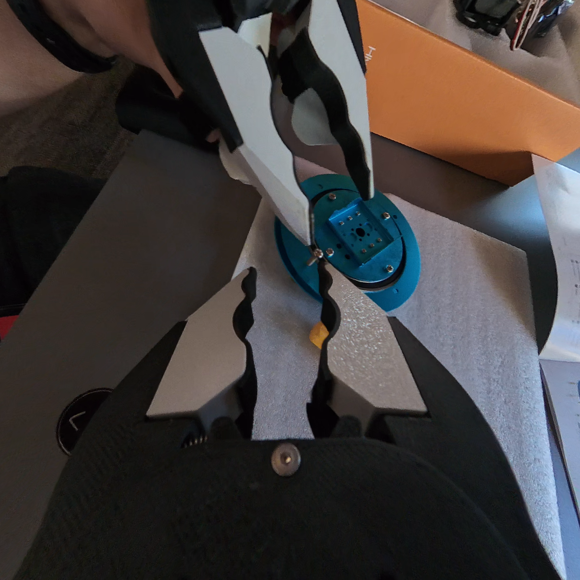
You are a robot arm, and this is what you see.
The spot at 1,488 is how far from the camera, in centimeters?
11.9 centimeters

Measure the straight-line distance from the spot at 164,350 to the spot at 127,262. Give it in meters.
0.117 meters

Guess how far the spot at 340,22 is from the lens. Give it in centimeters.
12.3 centimeters

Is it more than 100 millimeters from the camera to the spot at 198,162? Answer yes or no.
Yes

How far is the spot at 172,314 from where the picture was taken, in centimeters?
16.2 centimeters

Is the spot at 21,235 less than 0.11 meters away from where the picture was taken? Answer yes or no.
No

